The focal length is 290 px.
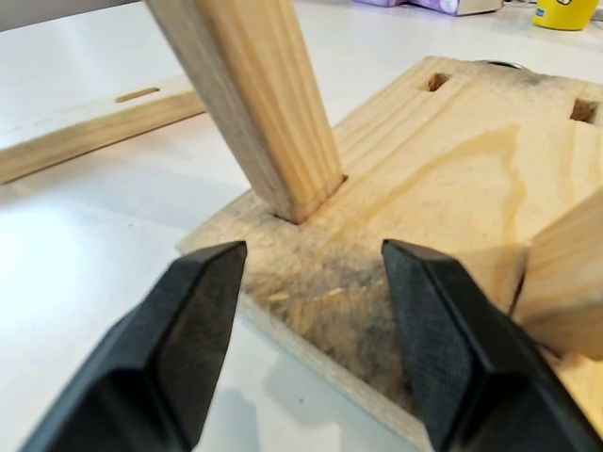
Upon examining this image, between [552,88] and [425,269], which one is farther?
[552,88]

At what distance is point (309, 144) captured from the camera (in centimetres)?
11.3

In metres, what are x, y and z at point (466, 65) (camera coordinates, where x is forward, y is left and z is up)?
(0.199, -0.112, 0.121)

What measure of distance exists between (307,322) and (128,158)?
0.642 ft

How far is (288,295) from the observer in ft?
0.316

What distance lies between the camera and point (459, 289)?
0.207ft

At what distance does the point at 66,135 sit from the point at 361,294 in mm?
237

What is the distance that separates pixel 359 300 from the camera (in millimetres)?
93

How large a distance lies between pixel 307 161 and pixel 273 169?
0.053 feet

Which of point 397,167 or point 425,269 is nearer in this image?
point 425,269

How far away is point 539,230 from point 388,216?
2.11 inches

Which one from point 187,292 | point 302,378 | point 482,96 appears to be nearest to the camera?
point 187,292

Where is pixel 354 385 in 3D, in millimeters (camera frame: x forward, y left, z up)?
(83, -14, -43)

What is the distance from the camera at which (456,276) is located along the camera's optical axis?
0.067 metres

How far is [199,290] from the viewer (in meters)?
0.065

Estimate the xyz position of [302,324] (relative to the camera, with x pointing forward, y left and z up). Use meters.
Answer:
(0.089, 0.001, -0.026)

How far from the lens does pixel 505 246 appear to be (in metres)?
0.102

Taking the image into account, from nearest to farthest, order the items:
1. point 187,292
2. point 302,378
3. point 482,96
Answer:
point 187,292
point 302,378
point 482,96

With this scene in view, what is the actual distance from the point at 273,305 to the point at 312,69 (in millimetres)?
83

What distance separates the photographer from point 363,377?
82 mm

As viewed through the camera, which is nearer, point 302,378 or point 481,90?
point 302,378

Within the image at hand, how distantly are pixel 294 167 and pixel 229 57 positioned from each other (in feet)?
0.136

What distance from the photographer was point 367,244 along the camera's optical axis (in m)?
0.107
